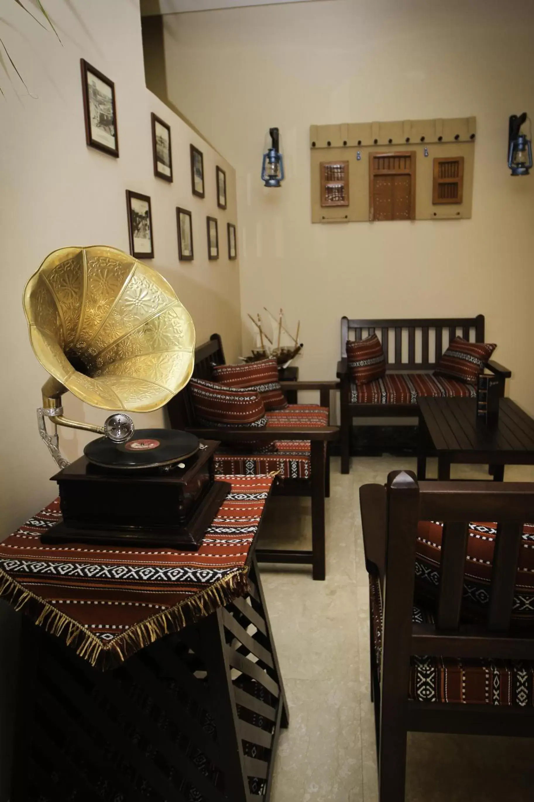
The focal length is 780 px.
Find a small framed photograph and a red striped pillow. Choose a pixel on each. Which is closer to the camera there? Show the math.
Small framed photograph: at (99, 110), depth: about 272.4 cm
Red striped pillow: at (226, 406), depth: about 328.1 cm
Comparison: 272.4 < 328.1
Closer: small framed photograph
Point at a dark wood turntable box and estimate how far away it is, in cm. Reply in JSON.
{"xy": [139, 503], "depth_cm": 203.9}
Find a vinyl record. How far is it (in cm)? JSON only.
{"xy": [142, 449], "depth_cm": 210.7}
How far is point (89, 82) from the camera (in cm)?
264.0
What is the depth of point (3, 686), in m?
2.19
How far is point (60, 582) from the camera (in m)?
1.93
